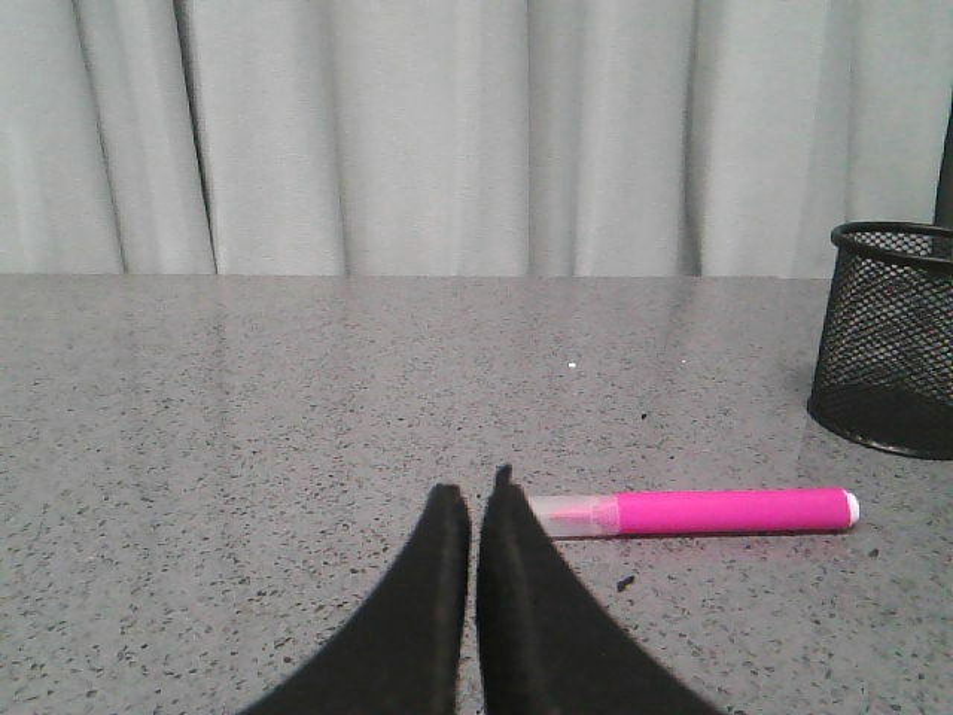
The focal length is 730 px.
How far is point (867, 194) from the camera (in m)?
0.678
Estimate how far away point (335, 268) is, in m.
0.623
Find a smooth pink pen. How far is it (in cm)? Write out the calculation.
Pixel: (700, 511)
Edges: (693, 490), (694, 533)
Apparent size = √((694 - 693)² + (533 - 490)²) = 43 px
True size ≈ 1.6 cm
Distance from the camera = focal length × true size / apparent size = 730 × 1.6 / 43 = 27.2 cm
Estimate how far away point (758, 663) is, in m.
0.227
